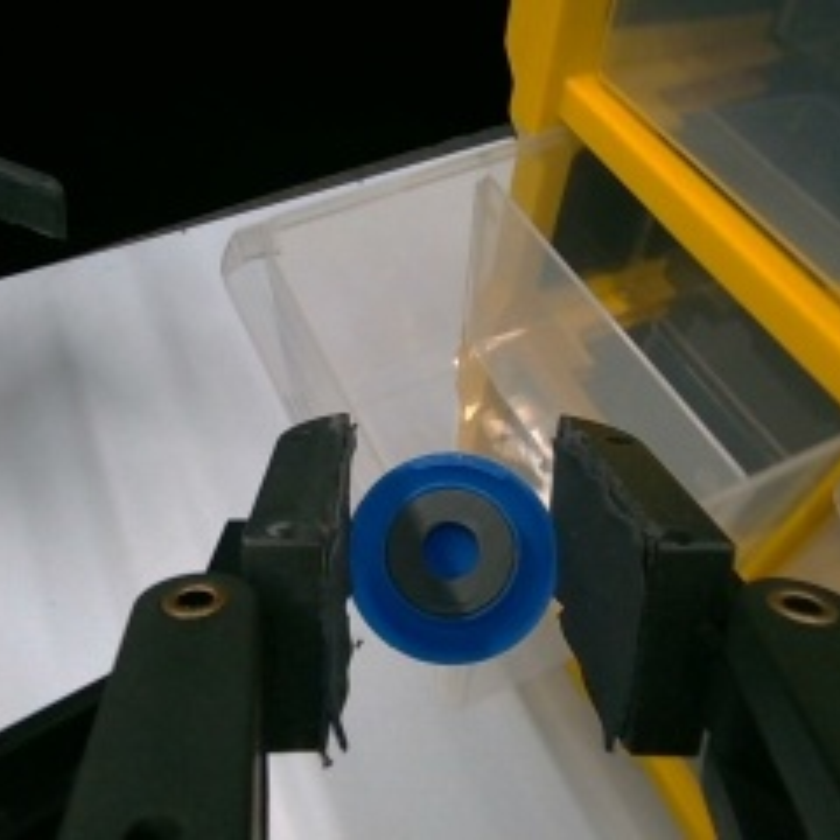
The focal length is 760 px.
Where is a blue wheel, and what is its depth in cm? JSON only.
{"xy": [453, 554], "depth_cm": 8.8}
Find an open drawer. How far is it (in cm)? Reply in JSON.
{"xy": [372, 299], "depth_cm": 23.1}
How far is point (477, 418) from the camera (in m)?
0.254
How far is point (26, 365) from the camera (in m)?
0.423
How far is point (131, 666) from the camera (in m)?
0.058
